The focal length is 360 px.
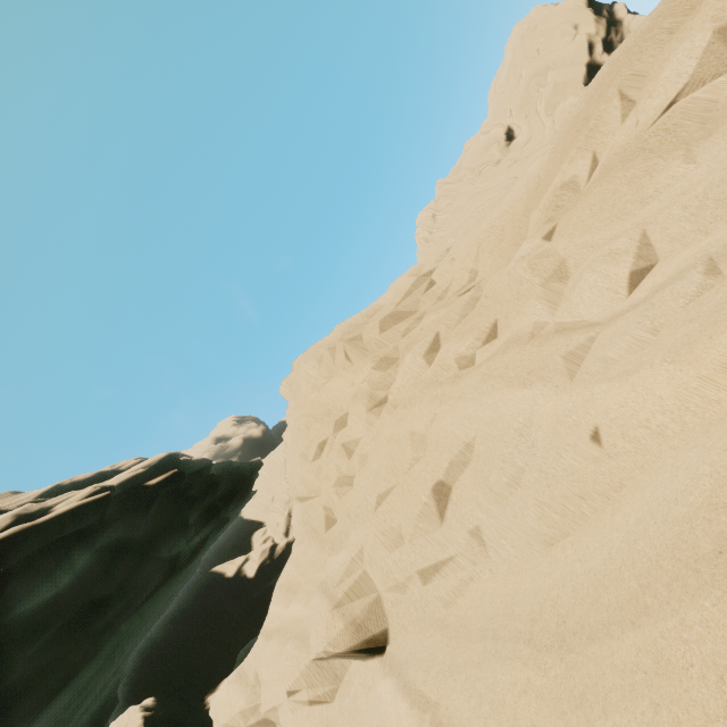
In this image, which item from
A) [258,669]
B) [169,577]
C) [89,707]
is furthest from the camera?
[89,707]

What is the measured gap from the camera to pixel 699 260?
6.40 feet

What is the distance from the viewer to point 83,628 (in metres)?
11.5

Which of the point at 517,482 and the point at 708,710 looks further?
the point at 517,482

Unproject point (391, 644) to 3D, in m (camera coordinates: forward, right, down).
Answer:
(2.88, 0.22, 2.22)

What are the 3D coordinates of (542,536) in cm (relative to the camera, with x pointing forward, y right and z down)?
(223, 110, 106)

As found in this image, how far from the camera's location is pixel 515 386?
264 centimetres

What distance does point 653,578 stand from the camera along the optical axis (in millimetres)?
1402

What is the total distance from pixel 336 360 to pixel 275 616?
3.35 meters

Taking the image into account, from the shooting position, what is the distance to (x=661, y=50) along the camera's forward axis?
8.19ft

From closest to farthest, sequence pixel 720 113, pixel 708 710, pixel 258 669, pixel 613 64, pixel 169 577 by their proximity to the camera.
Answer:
1. pixel 708 710
2. pixel 720 113
3. pixel 613 64
4. pixel 258 669
5. pixel 169 577

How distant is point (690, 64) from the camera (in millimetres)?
2309

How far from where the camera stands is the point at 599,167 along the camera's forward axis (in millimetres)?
2861

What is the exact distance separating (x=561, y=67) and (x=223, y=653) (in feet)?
241

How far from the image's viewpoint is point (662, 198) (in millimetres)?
2318

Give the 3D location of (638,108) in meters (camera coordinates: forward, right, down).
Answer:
(2.63, 1.99, -1.84)

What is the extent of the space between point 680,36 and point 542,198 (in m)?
1.22

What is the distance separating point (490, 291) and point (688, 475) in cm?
228

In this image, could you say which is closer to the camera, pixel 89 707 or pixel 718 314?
pixel 718 314

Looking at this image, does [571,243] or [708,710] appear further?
[571,243]

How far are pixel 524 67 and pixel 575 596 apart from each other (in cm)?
5525

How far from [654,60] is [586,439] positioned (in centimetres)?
268

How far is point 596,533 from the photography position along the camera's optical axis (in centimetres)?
190
